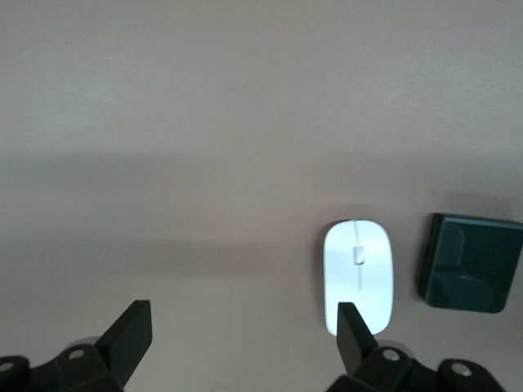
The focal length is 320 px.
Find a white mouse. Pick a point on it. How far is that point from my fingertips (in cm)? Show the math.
Where the fingertips would meet: at (244, 319), depth ≈ 16.4 cm
White mouse: at (358, 275), depth ≈ 26.2 cm
Ahead = object depth - fingertip depth = 26.2 - 16.4 = 9.8 cm
Right of the fingertips ≈ 8.9 cm
Down from the fingertips ≈ 0.1 cm
Total distance = √(ahead² + right² + down²) = √(9.8² + 8.9² + 0.1²) = 13.2 cm
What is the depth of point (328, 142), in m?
0.264
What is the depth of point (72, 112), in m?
0.265
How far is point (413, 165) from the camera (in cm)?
26.6
